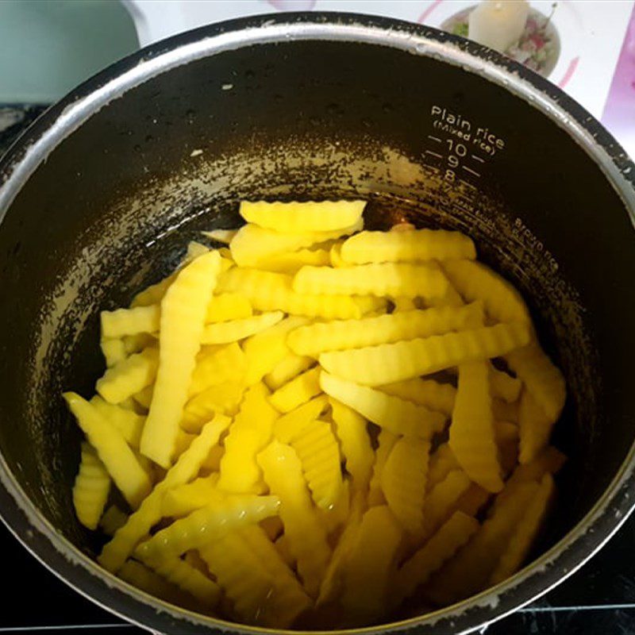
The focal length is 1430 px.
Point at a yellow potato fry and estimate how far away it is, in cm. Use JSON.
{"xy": [177, 353], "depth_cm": 57.8}
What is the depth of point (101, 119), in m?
0.558
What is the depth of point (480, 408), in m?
0.566
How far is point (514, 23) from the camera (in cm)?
61.1
